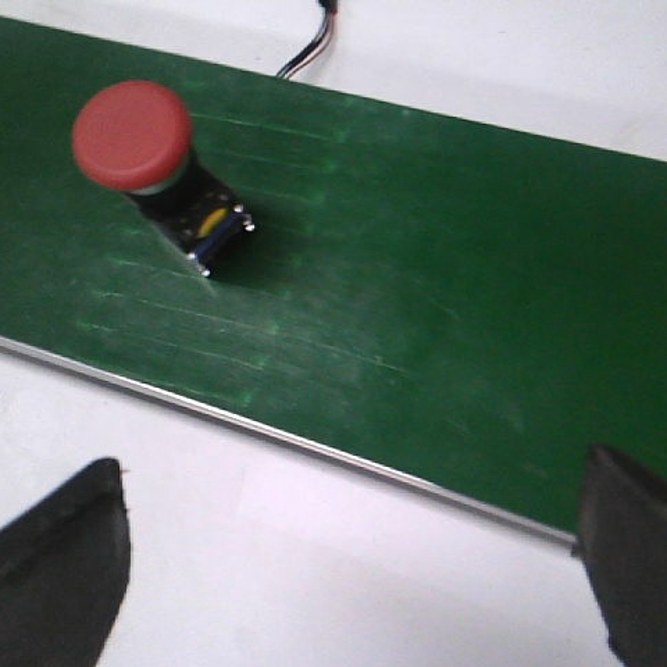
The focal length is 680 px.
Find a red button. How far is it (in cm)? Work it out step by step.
Position in the image: (132, 132)
Edge pixels: (72, 135), (191, 135)
Size in pixels = 191 - 72 = 119 px
Physical size: about 3.7 cm
Depth = focal length * physical size / size in pixels = 680 * 3.7 / 119 = 21.1 cm
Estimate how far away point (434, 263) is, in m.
0.268
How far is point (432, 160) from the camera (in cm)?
28.2
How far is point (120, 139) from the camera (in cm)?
21.2
